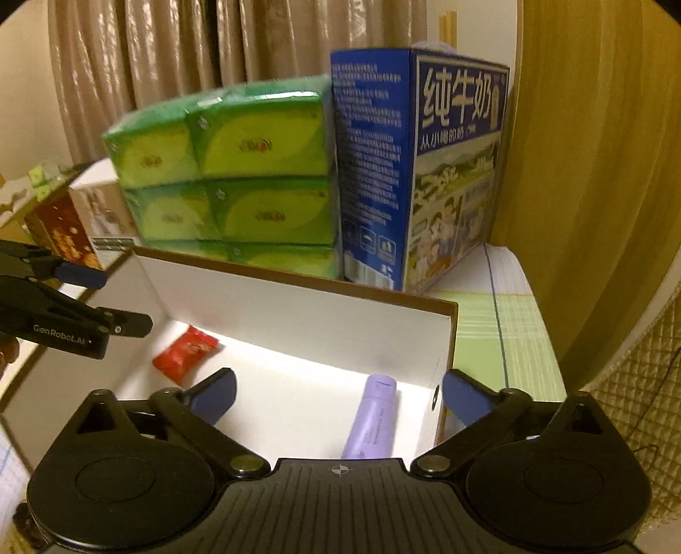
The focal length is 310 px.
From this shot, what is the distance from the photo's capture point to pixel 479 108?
27.3 cm

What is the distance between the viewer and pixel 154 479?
4.5 centimetres

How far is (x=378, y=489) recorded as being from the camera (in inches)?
1.99

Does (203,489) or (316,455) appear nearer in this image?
(203,489)

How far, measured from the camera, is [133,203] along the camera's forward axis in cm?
32.0

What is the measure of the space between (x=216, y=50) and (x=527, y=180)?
115.9 cm

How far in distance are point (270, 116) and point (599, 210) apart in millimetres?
504

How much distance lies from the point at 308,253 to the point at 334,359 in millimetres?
118

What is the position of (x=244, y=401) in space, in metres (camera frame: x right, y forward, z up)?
(-0.091, 0.286, -0.102)

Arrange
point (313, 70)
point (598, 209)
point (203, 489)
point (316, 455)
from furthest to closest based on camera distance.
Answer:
point (313, 70) → point (598, 209) → point (316, 455) → point (203, 489)

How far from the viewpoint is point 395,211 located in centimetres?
28.0

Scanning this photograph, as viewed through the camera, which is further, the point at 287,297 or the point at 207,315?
the point at 207,315

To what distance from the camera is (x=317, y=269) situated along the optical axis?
0.353m

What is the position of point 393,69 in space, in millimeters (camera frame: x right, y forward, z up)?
(42, 196, 171)

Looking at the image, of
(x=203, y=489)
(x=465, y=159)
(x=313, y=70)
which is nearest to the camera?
(x=203, y=489)

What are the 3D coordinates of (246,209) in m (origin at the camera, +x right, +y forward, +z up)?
(-0.096, 0.311, 0.088)

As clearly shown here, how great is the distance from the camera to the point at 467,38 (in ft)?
1.391

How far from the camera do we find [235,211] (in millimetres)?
314

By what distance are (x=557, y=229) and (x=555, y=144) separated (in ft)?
0.476

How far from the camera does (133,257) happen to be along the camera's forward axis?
30.0 centimetres

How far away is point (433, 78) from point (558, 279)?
0.451 m

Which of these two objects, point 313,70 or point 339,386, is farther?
point 313,70

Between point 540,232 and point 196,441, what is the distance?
1.730ft
